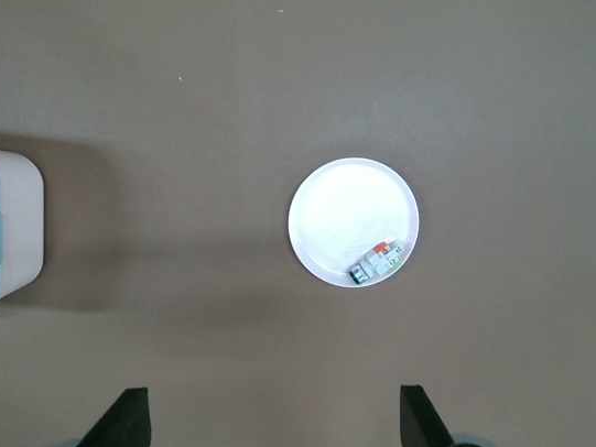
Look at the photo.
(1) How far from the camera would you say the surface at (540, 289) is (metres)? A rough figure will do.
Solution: Around 0.62 metres
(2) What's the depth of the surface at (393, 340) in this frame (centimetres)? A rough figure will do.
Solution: Around 64 centimetres
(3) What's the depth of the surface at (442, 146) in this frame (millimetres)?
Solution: Around 604 millimetres
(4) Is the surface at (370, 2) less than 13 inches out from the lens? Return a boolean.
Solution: False
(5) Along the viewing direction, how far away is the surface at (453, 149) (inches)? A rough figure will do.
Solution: Around 24 inches
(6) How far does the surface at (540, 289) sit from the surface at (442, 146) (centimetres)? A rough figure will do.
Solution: Around 26 centimetres
